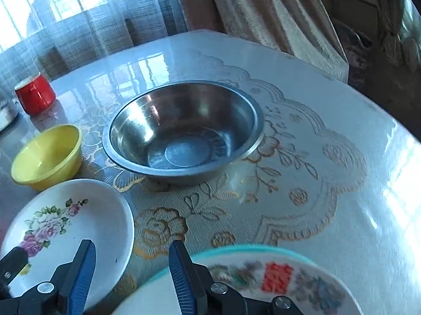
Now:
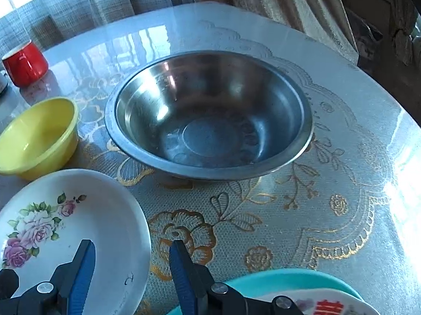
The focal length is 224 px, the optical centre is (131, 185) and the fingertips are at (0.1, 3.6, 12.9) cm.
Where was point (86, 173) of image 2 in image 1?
[88, 182]
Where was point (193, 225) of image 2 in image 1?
[170, 218]
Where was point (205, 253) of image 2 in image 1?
[179, 238]
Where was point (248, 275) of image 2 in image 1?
[211, 250]
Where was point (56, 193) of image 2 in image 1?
[64, 199]
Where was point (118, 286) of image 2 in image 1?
[108, 265]
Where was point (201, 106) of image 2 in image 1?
[180, 128]
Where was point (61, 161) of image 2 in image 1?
[69, 175]
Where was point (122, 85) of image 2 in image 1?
[115, 114]
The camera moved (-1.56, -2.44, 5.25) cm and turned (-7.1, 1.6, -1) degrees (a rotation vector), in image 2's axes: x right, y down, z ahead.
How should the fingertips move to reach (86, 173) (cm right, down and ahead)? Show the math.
Match in image 1: (88, 182)
Lens distortion: small
With the camera's turn undone = (88, 182) rotated by (7.1, -1.6, 1) degrees = (81, 153)
Shift in y = 153 - 173 = -20 px
Pixels from centre = 153 - 185 = -32 px
Depth = (focal length * move down - pixels from centre * move ahead) / shift = (224 * (-2.44) - (-32) * 5.25) / (-20) = (-546.56 - (-168)) / (-20) = -378.56 / (-20) = 18.9 cm
Right of the camera = (x - centre x) * depth / focal length = (86 - 131) * 18.9 / 224 = -3.8 cm
Down from the camera = (y - centre y) * depth / focal length = (173 - 185) * 18.9 / 224 = -1.0 cm
From the fingertips = (right, down, depth) - fingertips = (-3.8, -1.0, 18.9) - (0.1, 3.6, 12.9) = (-3.9, -4.6, 6.0) cm
Is that point where the fingertips would close? no
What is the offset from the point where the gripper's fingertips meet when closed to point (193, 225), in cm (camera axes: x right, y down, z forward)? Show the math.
Match in image 1: (170, 218)
Lens distortion: small
With the camera's turn undone = (170, 218) rotated by (7.1, -1.6, 1) degrees = (163, 191)
Shift in y = 191 - 225 = -34 px
Pixels from centre = 191 - 185 = 6 px
Depth = (focal length * move down - pixels from centre * move ahead) / shift = (224 * (-2.44) - 6 * 5.25) / (-34) = (-546.56 - 31.5) / (-34) = -578.06 / (-34) = 17.0 cm
Right of the camera ~ 4.9 cm
Down from the camera ~ 3.1 cm
From the fingertips = (right, down, depth) - fingertips = (4.9, 3.1, 17.0) - (0.1, 3.6, 12.9) = (4.8, -0.5, 4.1) cm
Is that point where the fingertips would close? no
